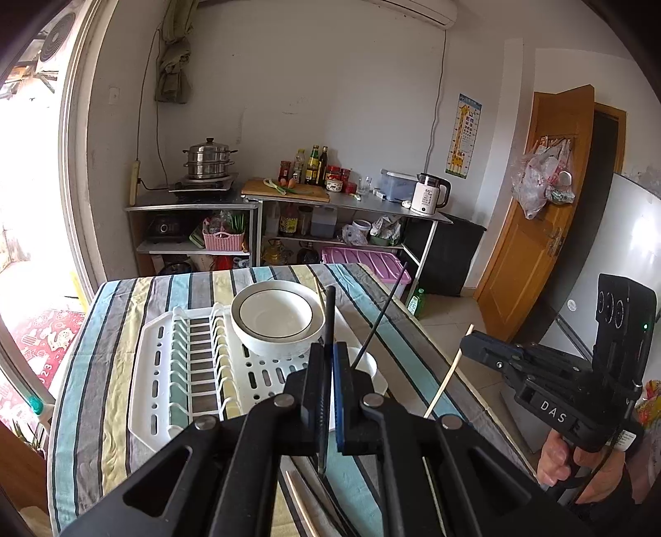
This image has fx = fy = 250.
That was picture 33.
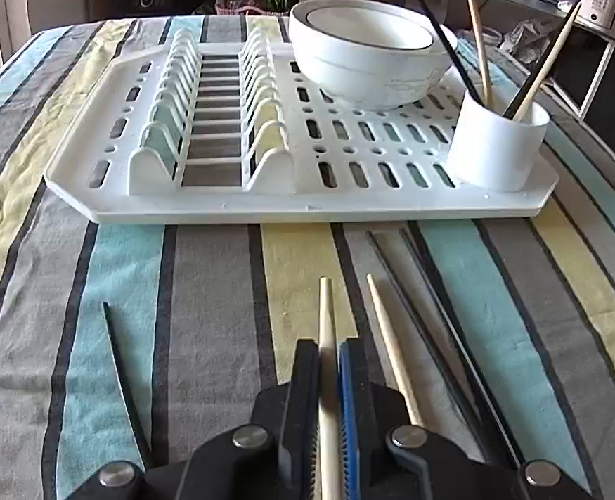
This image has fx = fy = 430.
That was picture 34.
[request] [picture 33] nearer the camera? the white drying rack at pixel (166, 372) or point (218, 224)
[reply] The white drying rack at pixel (166, 372) sits closer.
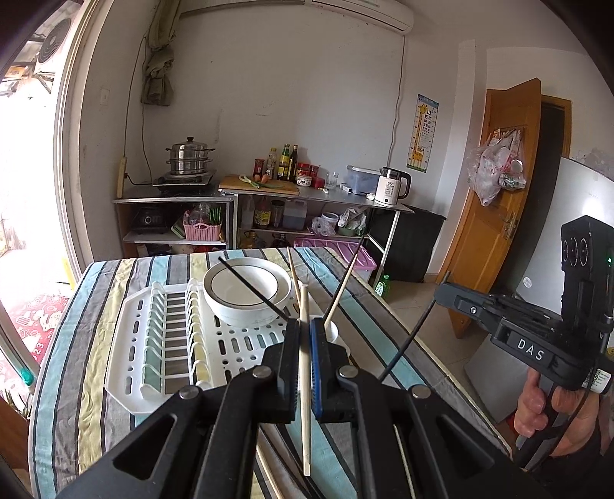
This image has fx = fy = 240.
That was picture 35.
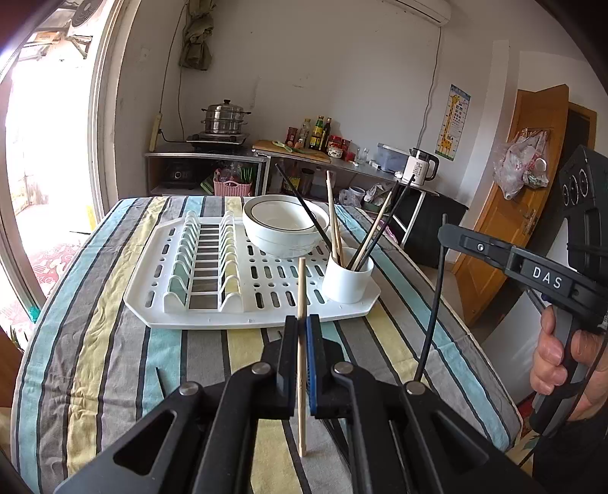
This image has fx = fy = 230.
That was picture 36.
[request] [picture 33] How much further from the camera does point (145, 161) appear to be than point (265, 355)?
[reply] It's 26.8 inches farther away.
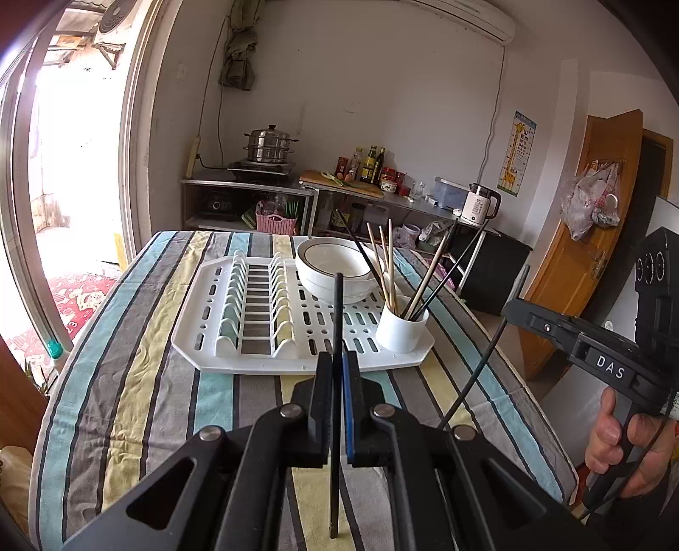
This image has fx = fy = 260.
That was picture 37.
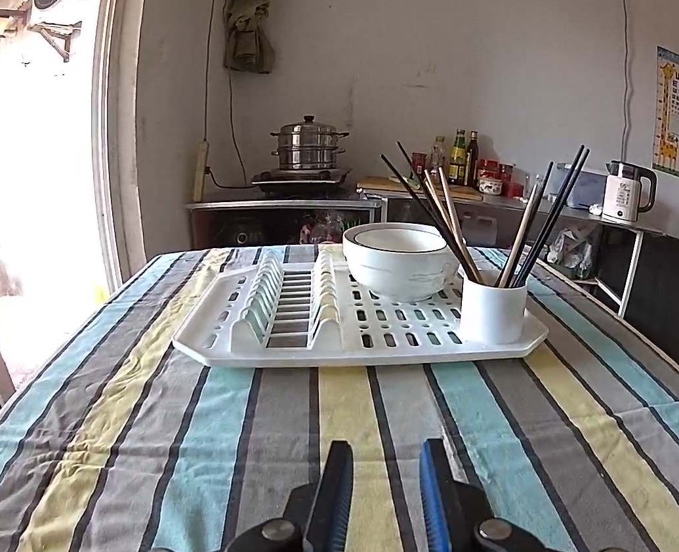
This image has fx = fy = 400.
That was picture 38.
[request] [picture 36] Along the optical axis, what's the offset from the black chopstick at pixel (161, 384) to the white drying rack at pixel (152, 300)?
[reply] The white drying rack at pixel (152, 300) sits 3.0 inches further back.
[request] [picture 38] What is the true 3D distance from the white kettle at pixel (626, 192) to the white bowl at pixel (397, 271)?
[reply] The distance is about 50.4 inches.
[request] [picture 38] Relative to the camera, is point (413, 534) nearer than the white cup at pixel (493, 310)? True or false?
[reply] true
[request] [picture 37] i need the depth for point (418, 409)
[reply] 12.1 inches from the camera.
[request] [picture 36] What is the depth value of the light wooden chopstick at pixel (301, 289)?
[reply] Estimated at 5.7 inches.
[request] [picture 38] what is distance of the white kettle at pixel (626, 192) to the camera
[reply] Roughly 47.3 inches.
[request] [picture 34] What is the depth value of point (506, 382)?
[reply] It's 8.1 inches away.
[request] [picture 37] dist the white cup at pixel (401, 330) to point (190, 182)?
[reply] About 51.5 inches apart.
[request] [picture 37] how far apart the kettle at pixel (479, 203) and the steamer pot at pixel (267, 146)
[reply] I get 47.7 inches.
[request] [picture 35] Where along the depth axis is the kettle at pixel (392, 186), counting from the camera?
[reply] 51.8 inches, roughly.
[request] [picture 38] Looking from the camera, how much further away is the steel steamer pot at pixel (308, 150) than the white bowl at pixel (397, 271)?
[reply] Approximately 41.7 inches.
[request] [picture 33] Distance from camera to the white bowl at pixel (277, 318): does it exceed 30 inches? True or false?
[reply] false
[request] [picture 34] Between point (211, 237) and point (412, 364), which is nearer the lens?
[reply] Point (412, 364) is the nearer one.
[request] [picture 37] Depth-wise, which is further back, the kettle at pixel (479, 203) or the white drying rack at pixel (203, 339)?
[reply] The farther one is the kettle.
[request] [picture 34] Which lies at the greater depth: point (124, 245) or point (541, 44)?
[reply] Point (541, 44) is the more distant one.
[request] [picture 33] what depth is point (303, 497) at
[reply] I'd estimate 8.8 inches.
